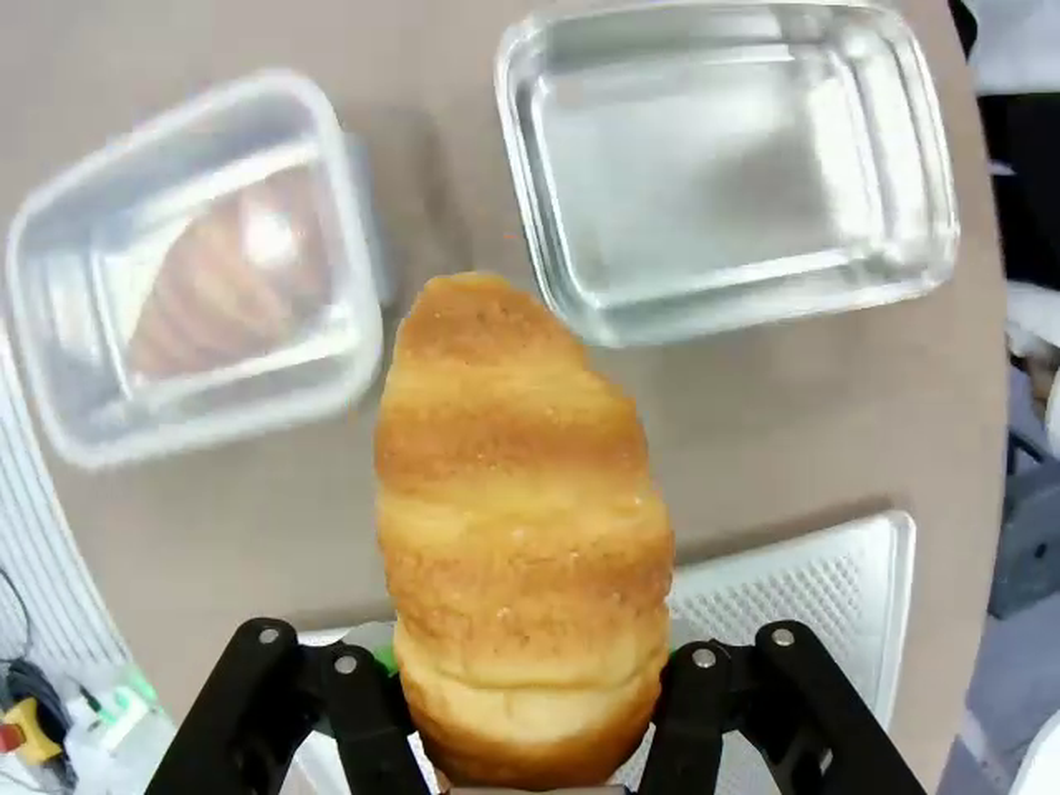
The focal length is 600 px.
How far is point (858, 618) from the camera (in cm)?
31.5
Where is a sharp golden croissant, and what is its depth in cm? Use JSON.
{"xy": [520, 549], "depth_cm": 8.4}
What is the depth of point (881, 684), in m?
0.328
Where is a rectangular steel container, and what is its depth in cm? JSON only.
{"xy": [727, 156], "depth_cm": 25.0}
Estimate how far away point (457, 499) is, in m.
0.087
